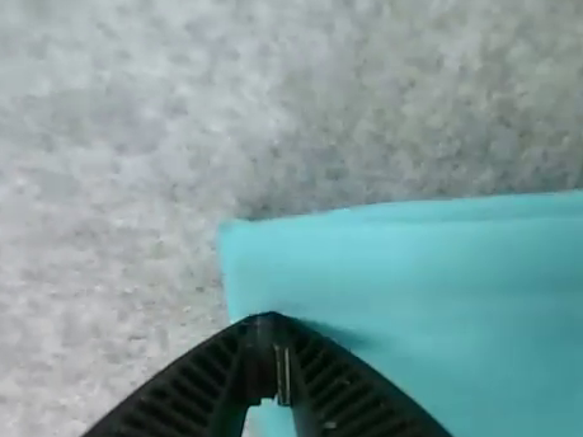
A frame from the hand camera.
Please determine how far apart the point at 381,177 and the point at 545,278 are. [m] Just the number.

0.039

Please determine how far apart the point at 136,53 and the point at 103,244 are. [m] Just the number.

0.039

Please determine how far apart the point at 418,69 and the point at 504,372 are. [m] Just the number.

0.067

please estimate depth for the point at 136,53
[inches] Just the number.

4.1

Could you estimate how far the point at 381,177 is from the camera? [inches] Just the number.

4.4

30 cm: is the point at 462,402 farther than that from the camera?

Nope.

